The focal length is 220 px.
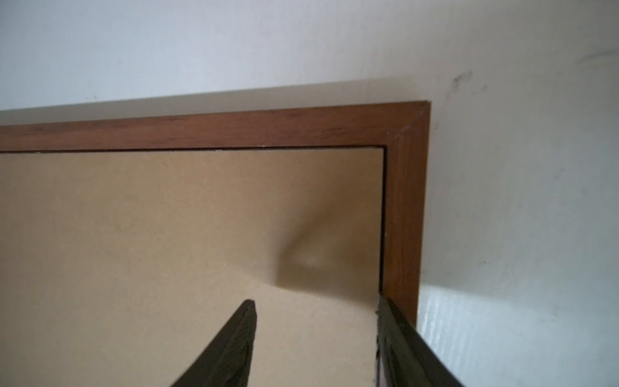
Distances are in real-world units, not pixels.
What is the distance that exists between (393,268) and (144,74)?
0.528ft

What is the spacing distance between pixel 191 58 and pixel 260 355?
15.8 cm

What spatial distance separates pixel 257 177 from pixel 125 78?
0.318 ft

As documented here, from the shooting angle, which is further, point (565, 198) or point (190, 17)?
point (190, 17)

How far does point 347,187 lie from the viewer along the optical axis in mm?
98

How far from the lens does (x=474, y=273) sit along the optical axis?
99 mm

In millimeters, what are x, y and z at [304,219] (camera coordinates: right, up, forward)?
(-6, -14, 106)

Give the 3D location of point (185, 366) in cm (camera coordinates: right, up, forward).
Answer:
(-8.6, -10.9, 14.1)

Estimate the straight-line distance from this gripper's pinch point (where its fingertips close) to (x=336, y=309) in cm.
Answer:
2.0

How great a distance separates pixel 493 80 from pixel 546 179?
0.141 feet

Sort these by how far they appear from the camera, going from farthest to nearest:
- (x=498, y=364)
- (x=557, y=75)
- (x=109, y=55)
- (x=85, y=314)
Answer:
(x=85, y=314) → (x=109, y=55) → (x=498, y=364) → (x=557, y=75)

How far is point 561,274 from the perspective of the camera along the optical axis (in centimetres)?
9.1

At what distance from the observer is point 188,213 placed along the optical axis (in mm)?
120

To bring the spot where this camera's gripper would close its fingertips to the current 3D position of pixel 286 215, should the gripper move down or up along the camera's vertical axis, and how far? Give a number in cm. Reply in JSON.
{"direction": "up", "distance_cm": 3.8}

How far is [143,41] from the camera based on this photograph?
4.60 inches

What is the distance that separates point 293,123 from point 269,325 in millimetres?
103

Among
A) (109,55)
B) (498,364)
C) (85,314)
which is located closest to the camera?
(498,364)

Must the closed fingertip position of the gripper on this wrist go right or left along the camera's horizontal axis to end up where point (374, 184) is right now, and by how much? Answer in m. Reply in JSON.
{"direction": "right", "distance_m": 0.027}

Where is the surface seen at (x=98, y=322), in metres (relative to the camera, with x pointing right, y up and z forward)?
(-0.157, -0.090, 0.155)

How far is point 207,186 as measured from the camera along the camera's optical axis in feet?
0.375

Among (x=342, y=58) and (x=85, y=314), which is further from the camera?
(x=85, y=314)

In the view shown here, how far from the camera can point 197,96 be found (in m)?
0.115

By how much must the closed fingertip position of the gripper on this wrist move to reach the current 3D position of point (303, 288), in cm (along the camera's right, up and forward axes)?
(-0.6, 0.2, 1.7)

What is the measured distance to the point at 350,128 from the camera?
0.091 meters

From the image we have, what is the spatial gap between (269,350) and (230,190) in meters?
0.088

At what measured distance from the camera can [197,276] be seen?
0.126 metres
